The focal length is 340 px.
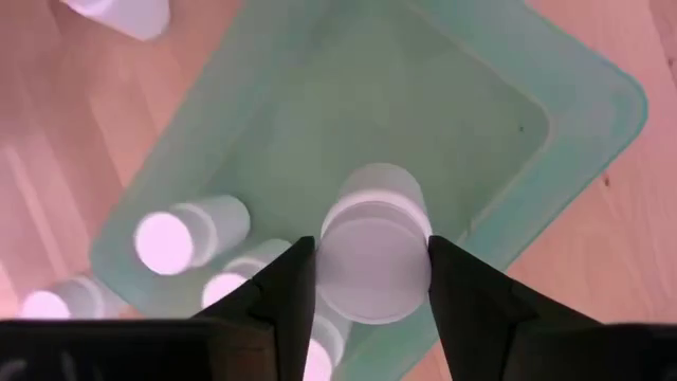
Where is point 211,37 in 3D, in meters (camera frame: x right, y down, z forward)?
(-0.093, -0.112, 0.243)

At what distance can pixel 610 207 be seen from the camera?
211mm

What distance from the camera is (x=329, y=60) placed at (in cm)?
23.0

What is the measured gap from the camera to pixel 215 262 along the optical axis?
0.852 ft

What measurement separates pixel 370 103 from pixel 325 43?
0.050 m

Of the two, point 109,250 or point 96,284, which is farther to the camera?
point 109,250

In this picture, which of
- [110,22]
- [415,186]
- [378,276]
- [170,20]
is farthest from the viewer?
[170,20]

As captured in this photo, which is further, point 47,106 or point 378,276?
point 47,106

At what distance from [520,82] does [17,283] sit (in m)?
0.429

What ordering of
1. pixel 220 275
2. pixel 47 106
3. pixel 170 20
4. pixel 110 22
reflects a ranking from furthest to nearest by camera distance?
pixel 47 106, pixel 170 20, pixel 110 22, pixel 220 275

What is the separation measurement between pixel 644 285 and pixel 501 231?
91 mm

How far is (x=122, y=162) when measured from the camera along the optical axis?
266mm

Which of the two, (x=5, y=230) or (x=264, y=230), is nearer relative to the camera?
(x=264, y=230)

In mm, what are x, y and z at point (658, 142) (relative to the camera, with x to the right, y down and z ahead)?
(189, -31, 203)

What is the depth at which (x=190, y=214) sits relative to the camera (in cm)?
19.1

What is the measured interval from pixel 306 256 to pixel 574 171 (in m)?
0.199

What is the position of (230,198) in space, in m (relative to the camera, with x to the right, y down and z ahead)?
(-0.077, 0.003, 0.237)

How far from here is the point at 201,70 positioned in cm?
24.7

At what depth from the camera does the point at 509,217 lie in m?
0.221

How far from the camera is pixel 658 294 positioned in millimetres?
210

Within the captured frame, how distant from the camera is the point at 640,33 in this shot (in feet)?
0.654

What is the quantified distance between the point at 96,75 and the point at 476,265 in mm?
305
